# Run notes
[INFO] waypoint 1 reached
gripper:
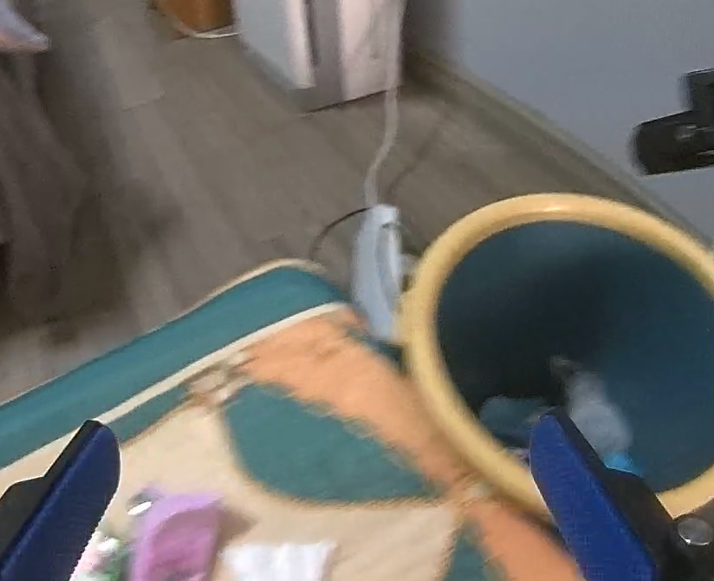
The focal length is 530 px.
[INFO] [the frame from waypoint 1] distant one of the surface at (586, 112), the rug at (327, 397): The surface at (586, 112)
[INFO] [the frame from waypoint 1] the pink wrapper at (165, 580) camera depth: 0.232 m
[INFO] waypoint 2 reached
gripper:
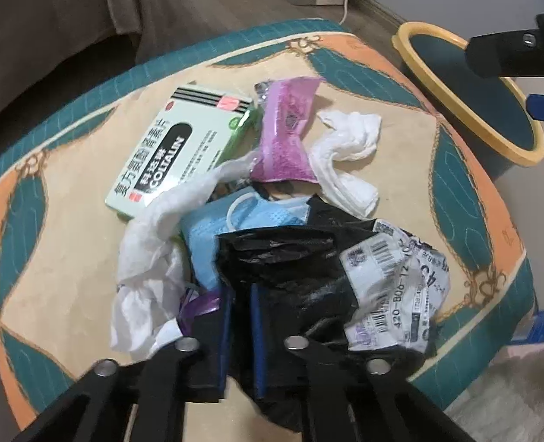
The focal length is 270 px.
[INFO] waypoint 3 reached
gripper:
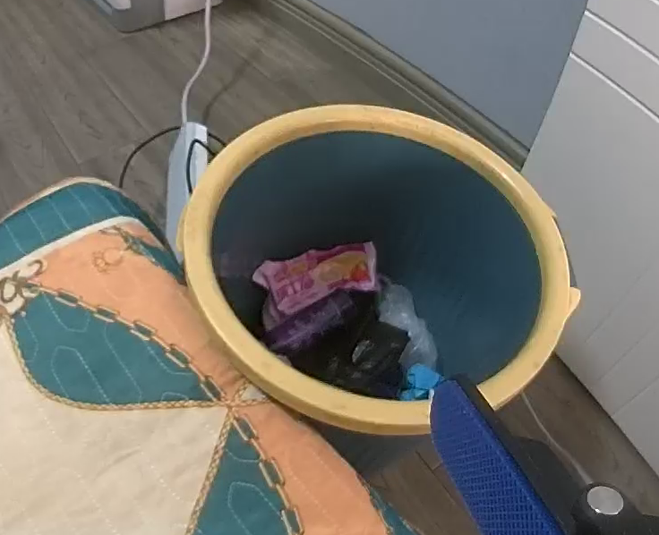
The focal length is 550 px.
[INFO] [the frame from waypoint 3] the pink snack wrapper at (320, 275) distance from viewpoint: 0.517 m
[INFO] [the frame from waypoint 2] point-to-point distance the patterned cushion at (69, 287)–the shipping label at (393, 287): 0.220 m
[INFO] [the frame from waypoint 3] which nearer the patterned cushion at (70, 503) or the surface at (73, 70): The patterned cushion at (70, 503)
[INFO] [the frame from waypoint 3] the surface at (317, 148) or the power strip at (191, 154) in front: The surface at (317, 148)
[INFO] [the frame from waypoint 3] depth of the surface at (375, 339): 0.517 m
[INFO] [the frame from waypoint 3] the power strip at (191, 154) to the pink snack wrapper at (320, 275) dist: 0.250 m
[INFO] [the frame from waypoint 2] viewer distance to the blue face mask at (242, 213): 0.155 m
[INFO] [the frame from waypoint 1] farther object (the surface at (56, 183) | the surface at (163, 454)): The surface at (56, 183)
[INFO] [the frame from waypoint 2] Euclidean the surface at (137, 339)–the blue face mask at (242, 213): 0.097 m
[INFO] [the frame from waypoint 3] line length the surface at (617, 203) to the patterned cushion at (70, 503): 0.502 m
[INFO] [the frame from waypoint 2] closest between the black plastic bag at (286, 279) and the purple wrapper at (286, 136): The black plastic bag
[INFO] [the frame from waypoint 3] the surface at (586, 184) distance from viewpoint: 0.495 m
